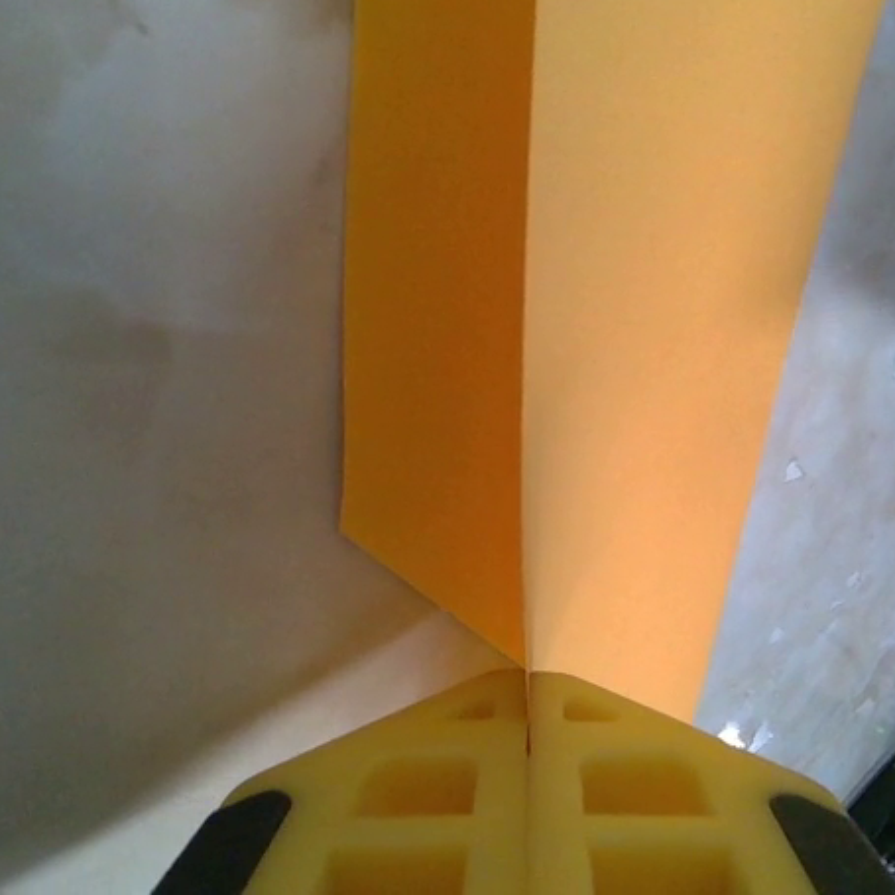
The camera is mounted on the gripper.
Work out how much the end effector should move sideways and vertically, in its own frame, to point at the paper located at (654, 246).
Right: 1.7 centimetres, up: 4.8 centimetres.
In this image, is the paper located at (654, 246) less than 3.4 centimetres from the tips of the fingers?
Nope.
